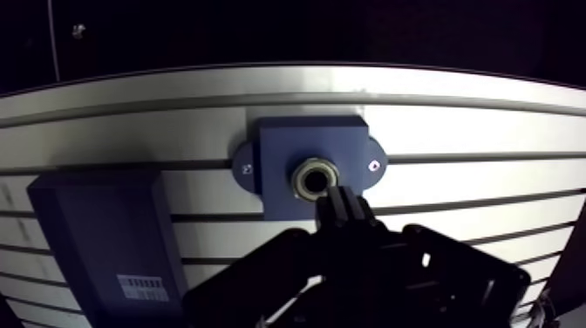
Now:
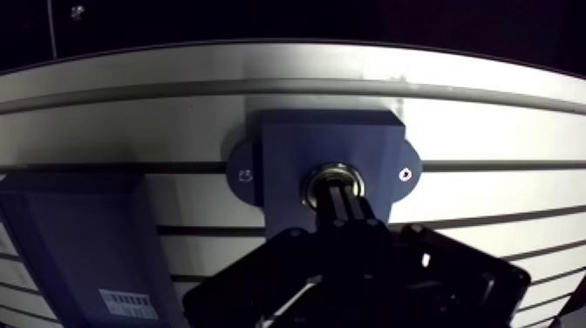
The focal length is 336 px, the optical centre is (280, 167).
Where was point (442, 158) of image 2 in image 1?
[403, 152]
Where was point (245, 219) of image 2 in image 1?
[247, 206]
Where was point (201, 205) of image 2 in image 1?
[208, 195]
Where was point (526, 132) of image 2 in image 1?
[477, 128]
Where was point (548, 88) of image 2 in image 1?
[495, 91]
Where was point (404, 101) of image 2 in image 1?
[365, 107]
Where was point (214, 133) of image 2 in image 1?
[219, 136]
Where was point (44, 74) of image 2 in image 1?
[77, 90]
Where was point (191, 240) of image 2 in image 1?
[199, 225]
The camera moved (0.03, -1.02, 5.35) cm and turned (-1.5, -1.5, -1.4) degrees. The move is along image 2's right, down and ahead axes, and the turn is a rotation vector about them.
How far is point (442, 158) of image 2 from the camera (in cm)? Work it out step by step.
Same point in image 1: (403, 152)
Lens distortion: too large to triangulate
Depth by eye ~ 20.1 cm
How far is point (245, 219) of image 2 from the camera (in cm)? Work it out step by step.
Same point in image 1: (247, 206)
Lens distortion: small
Corrected for the turn = (247, 206) rotated by (1.5, 1.5, 1.4) degrees = (255, 196)
Disparity in y = 196 - 219 = -23 px
Pixels from centre = 196 - 167 = 29 px
Depth = (focal length * move down - pixels from centre * move ahead) / disparity = (336 * (-1.02) - 29 * 5.35) / (-23) = (-342.72 - 155.15) / (-23) = -497.87 / (-23) = 21.6 cm
